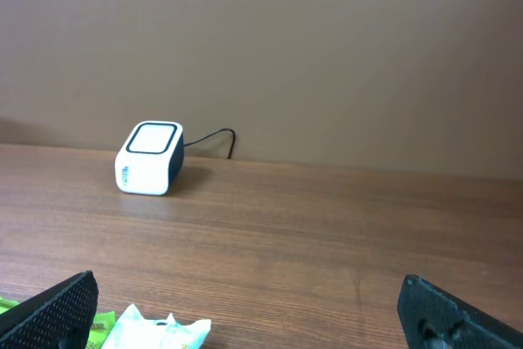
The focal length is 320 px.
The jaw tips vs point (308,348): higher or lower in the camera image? In the camera image, the jaw tips appear higher than point (308,348).
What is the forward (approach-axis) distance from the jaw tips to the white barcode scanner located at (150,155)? Close to 15.2 in.
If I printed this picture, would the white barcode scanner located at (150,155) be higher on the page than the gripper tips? Yes.
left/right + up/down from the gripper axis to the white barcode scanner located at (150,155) It's 6.1 in left and 4.2 in down in the gripper's frame.
